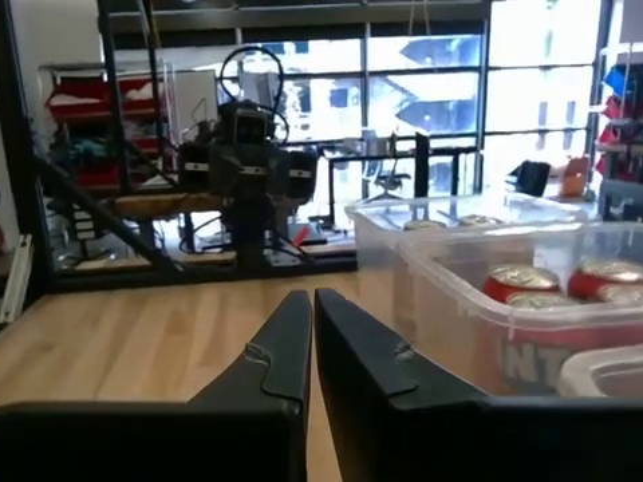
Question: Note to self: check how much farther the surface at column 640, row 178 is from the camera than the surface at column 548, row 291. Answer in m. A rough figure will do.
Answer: 3.0

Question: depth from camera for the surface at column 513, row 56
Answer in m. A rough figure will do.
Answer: 4.3

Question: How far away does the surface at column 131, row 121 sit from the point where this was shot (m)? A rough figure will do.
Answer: 2.7

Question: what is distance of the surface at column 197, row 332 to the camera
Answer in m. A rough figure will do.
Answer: 0.6

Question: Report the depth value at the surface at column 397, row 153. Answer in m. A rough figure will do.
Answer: 3.9

